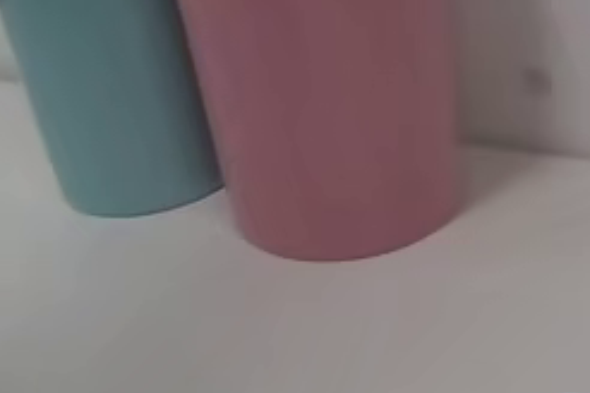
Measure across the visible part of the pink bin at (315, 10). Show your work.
Real size ~ 14.3 cm
Edges: (200, 79), (447, 11)
Size in pixels = sqrt((447 - 200)**2 + (79 - 11)**2) = 256 px
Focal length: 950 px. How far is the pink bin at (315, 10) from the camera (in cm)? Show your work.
Distance = focal length * real size / size in pixels = 950 * 14.3 / 256 = 53.1 cm
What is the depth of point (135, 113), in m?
0.62
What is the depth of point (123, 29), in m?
0.59
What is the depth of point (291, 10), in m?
0.48
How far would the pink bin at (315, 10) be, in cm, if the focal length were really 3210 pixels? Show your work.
Distance = focal length * real size / size in pixels = 3210 * 14.3 / 256 = 179.3 cm
